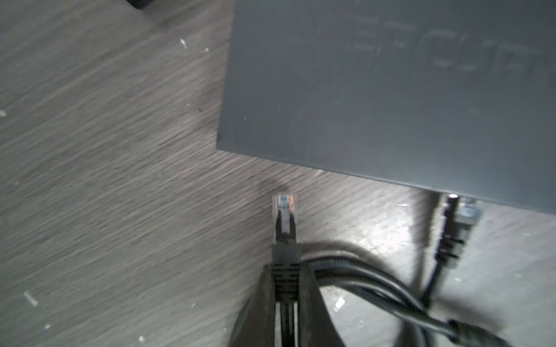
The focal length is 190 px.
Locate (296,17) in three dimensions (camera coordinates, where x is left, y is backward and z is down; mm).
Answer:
(-5, -74, -53)

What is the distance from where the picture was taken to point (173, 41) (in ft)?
0.33

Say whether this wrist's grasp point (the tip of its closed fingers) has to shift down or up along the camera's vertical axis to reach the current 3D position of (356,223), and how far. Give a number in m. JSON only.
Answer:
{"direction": "up", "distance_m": 0.022}

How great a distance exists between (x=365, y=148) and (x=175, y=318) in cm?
13.4

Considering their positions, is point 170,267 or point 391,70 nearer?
point 391,70

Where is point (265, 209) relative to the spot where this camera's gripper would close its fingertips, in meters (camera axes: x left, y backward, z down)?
(0.009, -0.011, -0.029)

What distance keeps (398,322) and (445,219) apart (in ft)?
0.20

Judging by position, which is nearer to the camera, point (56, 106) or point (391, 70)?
point (391, 70)

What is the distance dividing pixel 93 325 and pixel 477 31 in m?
0.23

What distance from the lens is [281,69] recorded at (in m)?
0.08

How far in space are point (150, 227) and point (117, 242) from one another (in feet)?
0.07

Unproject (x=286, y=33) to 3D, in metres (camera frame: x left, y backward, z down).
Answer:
(-0.001, -0.075, -0.047)

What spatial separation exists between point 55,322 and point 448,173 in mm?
218

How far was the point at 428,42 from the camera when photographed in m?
0.07

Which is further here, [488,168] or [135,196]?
[135,196]

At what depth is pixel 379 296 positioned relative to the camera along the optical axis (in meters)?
0.10

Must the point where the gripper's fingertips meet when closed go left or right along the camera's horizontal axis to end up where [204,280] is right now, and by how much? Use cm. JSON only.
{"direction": "left", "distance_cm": 4.4}

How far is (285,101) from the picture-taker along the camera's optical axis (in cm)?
7.7

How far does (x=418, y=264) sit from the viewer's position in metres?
0.10

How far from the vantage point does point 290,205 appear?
93mm

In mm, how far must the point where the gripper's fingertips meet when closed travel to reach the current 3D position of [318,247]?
24

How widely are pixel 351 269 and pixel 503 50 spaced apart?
106mm

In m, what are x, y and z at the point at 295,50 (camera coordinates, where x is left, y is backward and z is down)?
(-0.004, -0.075, -0.042)

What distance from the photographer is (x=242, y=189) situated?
4.12 inches

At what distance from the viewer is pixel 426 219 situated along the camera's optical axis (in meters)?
0.10
